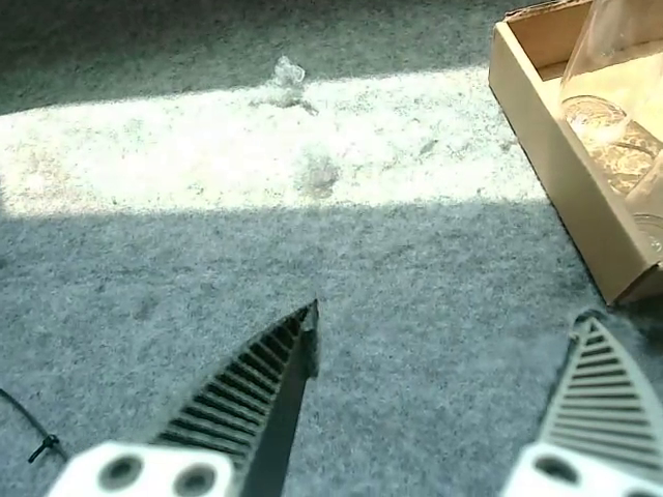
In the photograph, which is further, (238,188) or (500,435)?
(238,188)

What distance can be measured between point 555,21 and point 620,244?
0.140 m

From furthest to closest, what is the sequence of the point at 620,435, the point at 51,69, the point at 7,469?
1. the point at 51,69
2. the point at 7,469
3. the point at 620,435

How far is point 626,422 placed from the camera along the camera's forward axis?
8.0 centimetres

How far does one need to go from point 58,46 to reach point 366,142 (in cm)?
26.2

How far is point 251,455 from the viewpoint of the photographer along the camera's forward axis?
8.3 centimetres

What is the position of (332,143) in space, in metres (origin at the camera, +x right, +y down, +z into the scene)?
(0.001, -0.062, 0.276)

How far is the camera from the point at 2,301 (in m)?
0.257

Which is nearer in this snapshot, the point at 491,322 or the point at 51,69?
the point at 491,322

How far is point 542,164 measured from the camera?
0.778 feet

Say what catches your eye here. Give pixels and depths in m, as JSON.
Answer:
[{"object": "grey carpet", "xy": [414, 259], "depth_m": 0.234}]

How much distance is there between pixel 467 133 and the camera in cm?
26.6

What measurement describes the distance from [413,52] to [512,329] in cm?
18.8

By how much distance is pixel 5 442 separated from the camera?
0.722 feet

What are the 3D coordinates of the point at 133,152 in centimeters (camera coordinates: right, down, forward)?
(-12.4, -6.0, 29.5)

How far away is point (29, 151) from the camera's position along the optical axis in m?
0.309

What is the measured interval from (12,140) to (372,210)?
0.252 metres

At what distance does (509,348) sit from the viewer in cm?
20.8
